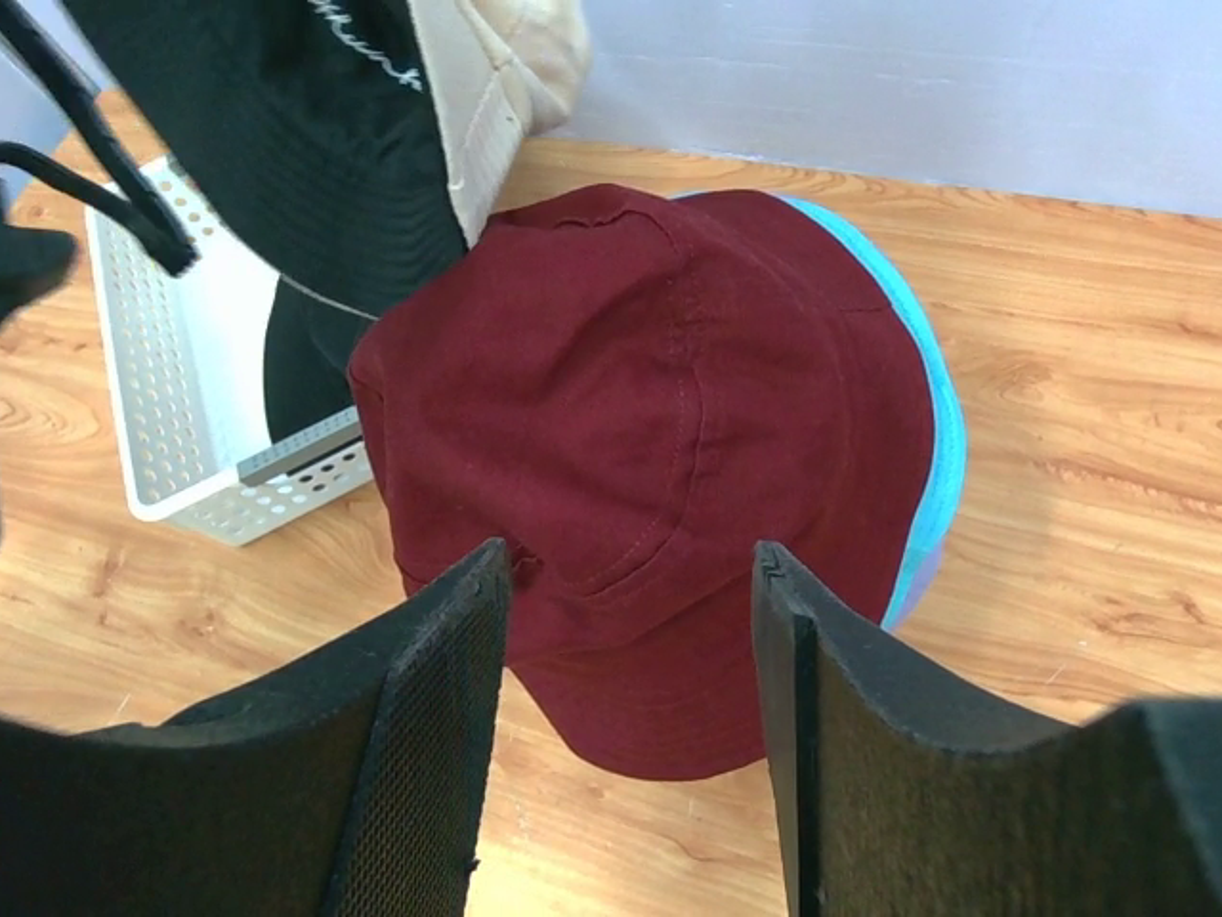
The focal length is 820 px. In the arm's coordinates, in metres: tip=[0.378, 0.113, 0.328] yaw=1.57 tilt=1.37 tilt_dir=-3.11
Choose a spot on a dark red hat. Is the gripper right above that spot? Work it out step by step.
Dark red hat: at (642, 392)
Going straight down, the gripper lands at: (722, 725)
Offset right in the image ≈ -0.011 m
Offset up in the image ≈ 0.074 m
Image right, in the arm's axes = (cos(yaw), sin(yaw)) = (cos(1.57), sin(1.57)) = (0.001, 1.000)
Image up, in the arm's axes = (-sin(yaw), cos(yaw)) = (-1.000, 0.001)
Move = offset right × image right + offset up × image up = -0.011 × (0.001, 1.000) + 0.074 × (-1.000, 0.001) = (-0.074, -0.011) m
New position = tip + move = (0.378, 0.113) + (-0.074, -0.011) = (0.304, 0.102) m
Distance to move = √((-0.074)² + (-0.011)²) = 0.075 m
Lined up (within 0.02 m)? 0.075 ≥ 0.02, so no
